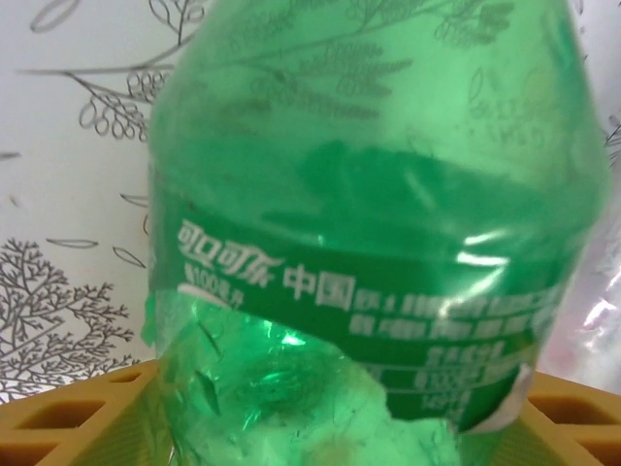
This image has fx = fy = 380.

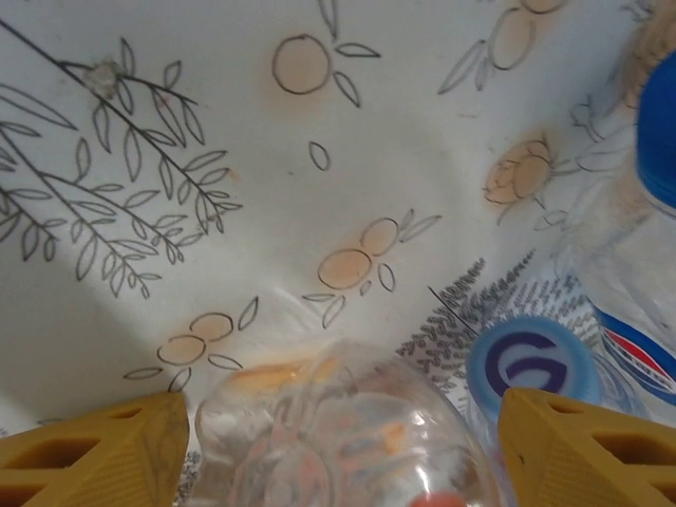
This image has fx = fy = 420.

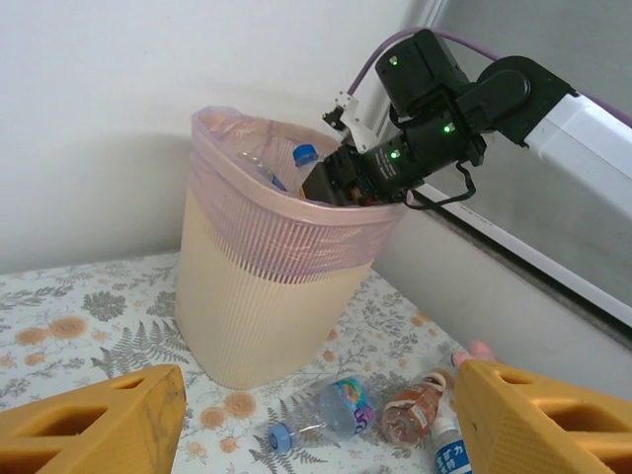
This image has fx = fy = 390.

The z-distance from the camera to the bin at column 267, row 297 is 43.8 centimeters.
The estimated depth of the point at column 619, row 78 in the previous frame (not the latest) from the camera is 8.4 centimeters.
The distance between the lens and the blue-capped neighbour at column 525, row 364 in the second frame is 10.7 centimeters.
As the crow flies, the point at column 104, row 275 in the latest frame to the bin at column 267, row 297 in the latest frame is 33.5 centimeters.
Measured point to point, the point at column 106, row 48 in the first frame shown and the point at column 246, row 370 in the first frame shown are 6.5 centimeters apart.
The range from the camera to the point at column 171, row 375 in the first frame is 7.4 centimeters.
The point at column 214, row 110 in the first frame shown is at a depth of 8.0 centimeters.
